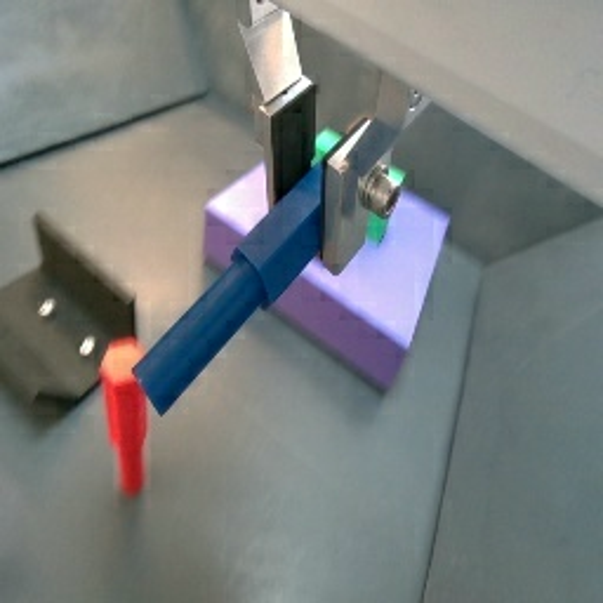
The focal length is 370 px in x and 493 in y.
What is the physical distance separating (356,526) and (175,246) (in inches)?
11.48

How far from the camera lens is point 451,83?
0.07 m

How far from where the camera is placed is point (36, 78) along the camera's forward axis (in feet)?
1.52

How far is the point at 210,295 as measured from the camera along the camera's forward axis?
13.2 cm

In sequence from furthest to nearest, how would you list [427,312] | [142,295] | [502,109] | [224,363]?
[427,312], [142,295], [224,363], [502,109]

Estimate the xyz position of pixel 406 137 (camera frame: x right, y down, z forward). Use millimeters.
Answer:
(170, -187, 559)

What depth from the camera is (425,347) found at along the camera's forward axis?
42.2 cm

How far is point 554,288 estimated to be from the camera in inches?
16.40

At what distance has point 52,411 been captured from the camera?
0.910 feet

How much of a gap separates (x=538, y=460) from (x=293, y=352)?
21.6 cm

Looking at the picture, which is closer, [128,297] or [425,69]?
[425,69]

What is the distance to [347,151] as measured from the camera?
0.387 feet

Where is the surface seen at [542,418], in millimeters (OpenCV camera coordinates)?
(207, 73, 304)

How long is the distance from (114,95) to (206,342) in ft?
1.74

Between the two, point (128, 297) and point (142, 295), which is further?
point (142, 295)

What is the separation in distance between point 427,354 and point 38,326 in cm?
38.4

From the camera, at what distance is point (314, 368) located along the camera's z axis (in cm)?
36.5

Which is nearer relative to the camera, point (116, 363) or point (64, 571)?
point (116, 363)

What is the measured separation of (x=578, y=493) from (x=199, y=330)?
271 mm

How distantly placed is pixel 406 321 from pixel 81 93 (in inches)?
19.18

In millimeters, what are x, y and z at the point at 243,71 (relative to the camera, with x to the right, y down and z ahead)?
(-90, -304, 644)

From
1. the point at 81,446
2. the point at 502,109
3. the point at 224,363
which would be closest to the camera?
the point at 502,109

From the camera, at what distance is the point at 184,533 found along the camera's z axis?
251mm
